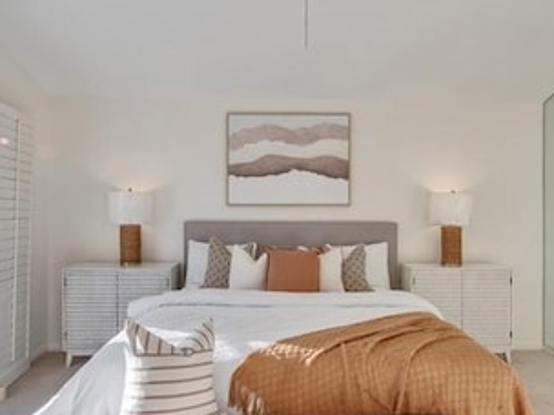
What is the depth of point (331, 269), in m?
3.64
